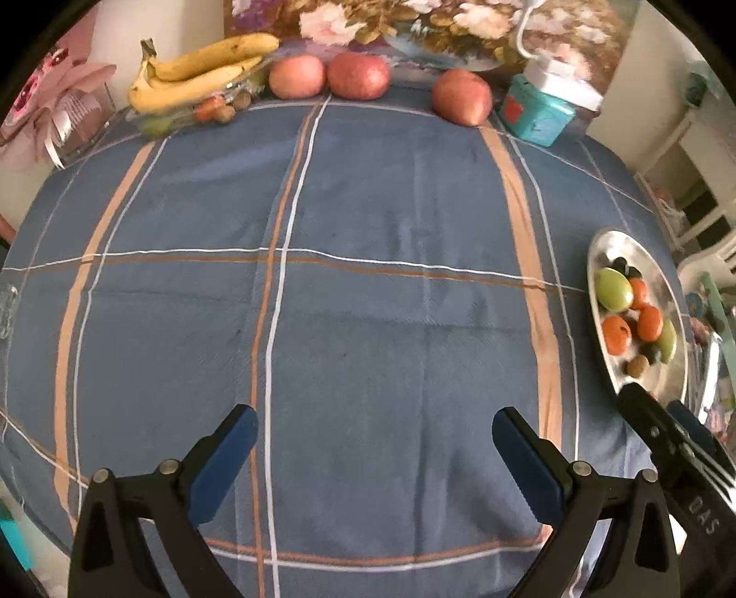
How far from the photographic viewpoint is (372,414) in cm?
17.2

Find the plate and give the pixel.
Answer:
(612, 244)

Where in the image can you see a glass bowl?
(157,122)

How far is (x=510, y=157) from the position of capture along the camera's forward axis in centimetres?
26.5

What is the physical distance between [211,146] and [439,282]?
0.923 feet

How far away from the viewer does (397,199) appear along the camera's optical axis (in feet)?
0.735

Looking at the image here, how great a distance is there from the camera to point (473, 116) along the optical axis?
0.841 feet

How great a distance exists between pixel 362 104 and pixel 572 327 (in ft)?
1.104

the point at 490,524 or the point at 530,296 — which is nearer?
the point at 490,524

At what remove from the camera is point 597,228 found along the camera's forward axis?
10.02 inches

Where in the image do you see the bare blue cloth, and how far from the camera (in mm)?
(368, 299), 195 mm

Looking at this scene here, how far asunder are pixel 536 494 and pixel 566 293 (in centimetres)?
21.6

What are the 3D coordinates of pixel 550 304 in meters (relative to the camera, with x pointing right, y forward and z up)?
(0.156, 0.212, 0.016)

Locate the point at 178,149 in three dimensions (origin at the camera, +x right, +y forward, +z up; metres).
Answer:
(-0.226, 0.228, 0.203)

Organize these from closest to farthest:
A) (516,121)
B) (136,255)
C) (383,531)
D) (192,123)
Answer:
(383,531), (136,255), (192,123), (516,121)

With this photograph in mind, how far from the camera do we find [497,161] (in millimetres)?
256

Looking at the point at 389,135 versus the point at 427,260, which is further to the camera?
the point at 389,135

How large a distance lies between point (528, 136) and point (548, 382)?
1.078 feet

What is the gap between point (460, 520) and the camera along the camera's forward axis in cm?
15.3

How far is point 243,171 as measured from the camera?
0.220 metres
